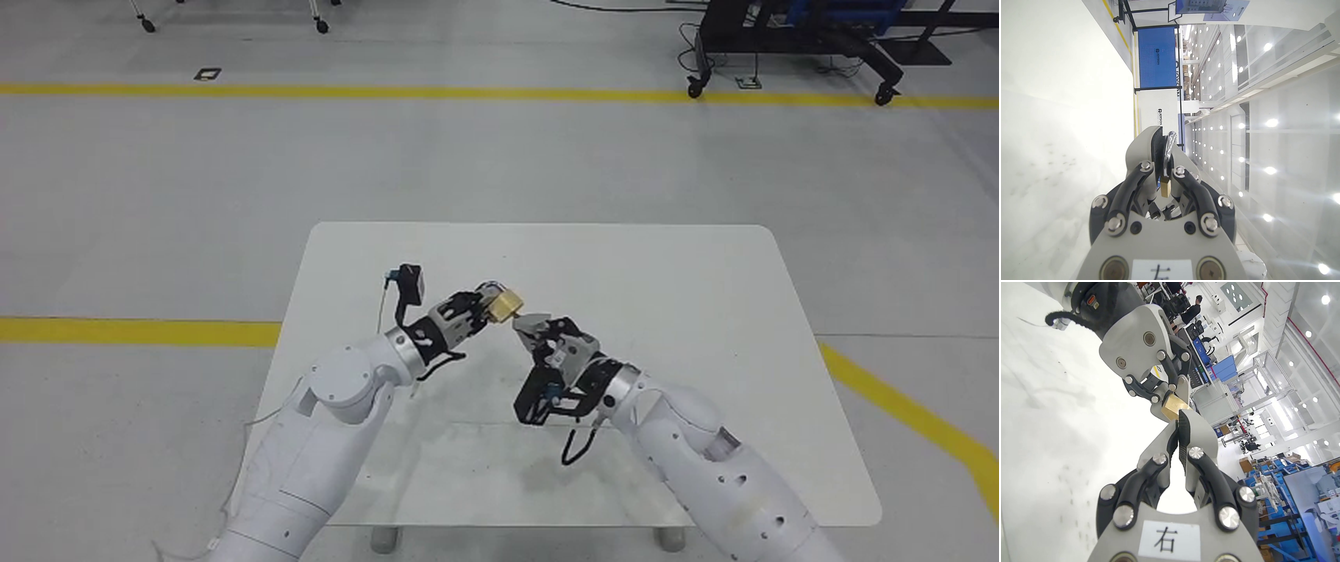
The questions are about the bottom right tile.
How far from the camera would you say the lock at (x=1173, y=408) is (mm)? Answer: approx. 148 millimeters
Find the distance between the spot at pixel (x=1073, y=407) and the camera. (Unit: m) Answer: approx. 0.266 meters
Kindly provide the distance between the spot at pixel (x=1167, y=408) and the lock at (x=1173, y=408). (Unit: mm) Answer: approx. 6 millimeters
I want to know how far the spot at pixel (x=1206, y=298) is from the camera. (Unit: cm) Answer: approx. 571.3 centimeters
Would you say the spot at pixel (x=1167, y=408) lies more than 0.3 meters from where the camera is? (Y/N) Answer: N
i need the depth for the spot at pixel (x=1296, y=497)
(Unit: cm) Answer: approx. 154.9 centimeters
